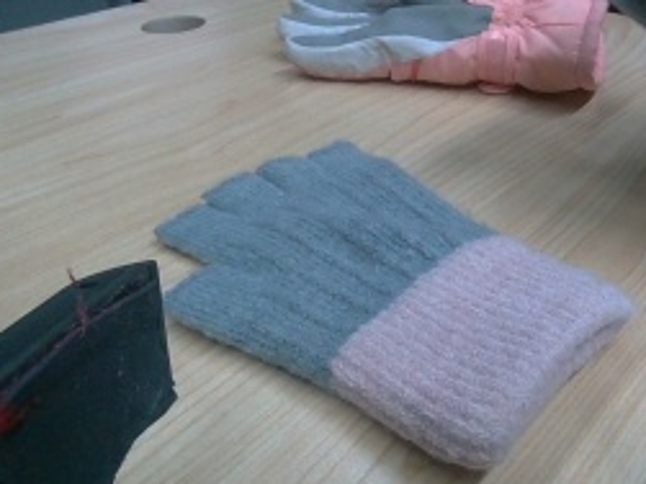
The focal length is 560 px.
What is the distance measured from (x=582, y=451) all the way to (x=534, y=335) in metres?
0.032

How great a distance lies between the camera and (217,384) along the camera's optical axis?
0.165 metres

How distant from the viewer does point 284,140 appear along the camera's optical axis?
0.291 meters

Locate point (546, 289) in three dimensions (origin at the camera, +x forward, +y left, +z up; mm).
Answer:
(156, -65, -14)

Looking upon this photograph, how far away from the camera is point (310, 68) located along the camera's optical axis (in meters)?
0.344

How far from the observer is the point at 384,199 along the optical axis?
217 mm

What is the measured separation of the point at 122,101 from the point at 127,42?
116 millimetres

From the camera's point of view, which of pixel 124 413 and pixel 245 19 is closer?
pixel 124 413

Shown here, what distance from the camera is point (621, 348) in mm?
160

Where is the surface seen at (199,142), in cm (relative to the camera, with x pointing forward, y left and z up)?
(29.3, 6.1, 5.0)

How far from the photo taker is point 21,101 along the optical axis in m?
0.354

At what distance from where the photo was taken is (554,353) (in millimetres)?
135

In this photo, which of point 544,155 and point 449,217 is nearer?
point 449,217

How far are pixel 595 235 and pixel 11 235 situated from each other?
0.230 m

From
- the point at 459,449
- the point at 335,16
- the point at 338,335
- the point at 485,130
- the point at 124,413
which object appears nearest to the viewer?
the point at 124,413

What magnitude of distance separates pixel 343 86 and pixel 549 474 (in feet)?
0.870

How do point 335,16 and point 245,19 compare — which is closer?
point 335,16

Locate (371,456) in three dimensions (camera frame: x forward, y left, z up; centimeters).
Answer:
(14.0, -1.3, -5.5)

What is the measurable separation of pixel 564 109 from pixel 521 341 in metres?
0.207

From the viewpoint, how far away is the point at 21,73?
396mm

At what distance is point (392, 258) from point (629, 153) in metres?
0.151

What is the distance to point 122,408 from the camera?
0.253ft

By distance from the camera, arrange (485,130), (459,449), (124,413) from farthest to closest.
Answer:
(485,130) → (459,449) → (124,413)
